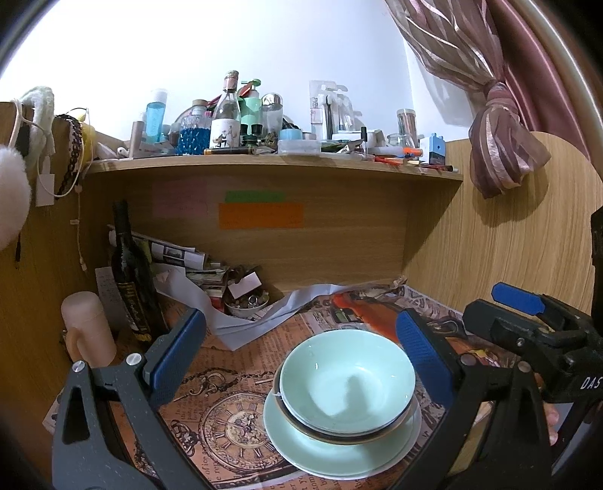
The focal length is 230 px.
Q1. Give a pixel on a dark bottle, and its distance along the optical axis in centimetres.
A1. (130, 271), 29 centimeters

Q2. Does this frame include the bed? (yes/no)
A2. no

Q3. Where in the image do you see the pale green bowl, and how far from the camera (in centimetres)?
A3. (347, 381), 25 centimeters

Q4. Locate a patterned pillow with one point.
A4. not in this picture

